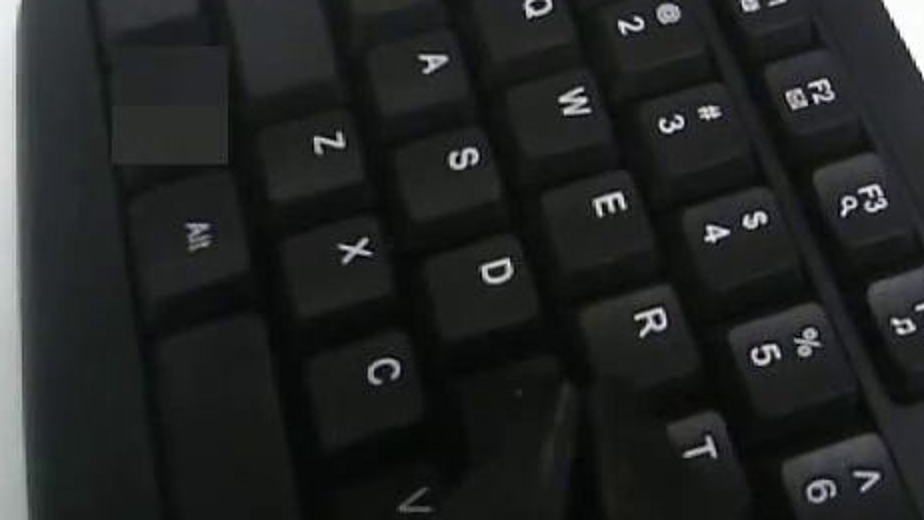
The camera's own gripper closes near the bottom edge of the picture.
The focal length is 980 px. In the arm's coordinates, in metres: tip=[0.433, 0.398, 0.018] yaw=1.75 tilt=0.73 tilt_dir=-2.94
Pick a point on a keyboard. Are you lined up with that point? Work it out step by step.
Keyboard: at (407, 137)
Going straight down, the gripper lands at: (580, 508)
Offset right in the picture: about -0.027 m
Offset up in the picture: about 0.055 m
Picture right, in the arm's axes = (cos(yaw), sin(yaw)) = (cos(1.75), sin(1.75)) = (-0.178, 0.984)
Picture up, in the arm's axes = (-sin(yaw), cos(yaw)) = (-0.984, -0.178)
Move = offset right * picture right + offset up * picture up = -0.027 * (-0.178, 0.984) + 0.055 * (-0.984, -0.178) = (-0.049, -0.036) m
Goal = tip + move = (0.433, 0.398) + (-0.049, -0.036) = (0.384, 0.362) m
Length of the move = sqrt((-0.049)^2 + (-0.036)^2) = 0.061 m
Lined up (within 0.02 m)? 0.061 >= 0.02, so no
